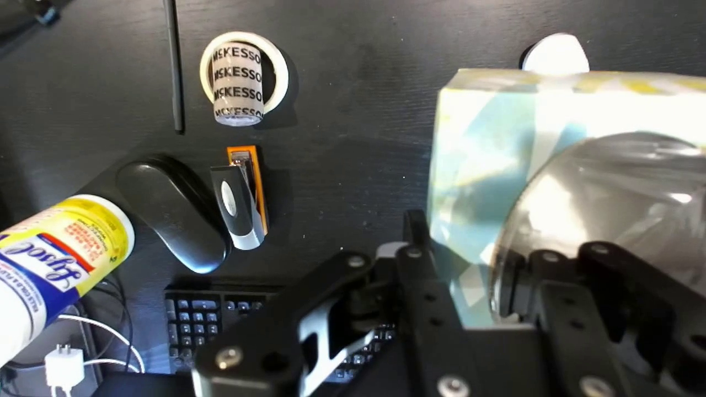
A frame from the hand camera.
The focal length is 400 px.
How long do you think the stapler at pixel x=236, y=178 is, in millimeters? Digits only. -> 128
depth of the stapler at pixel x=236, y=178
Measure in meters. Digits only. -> 0.437
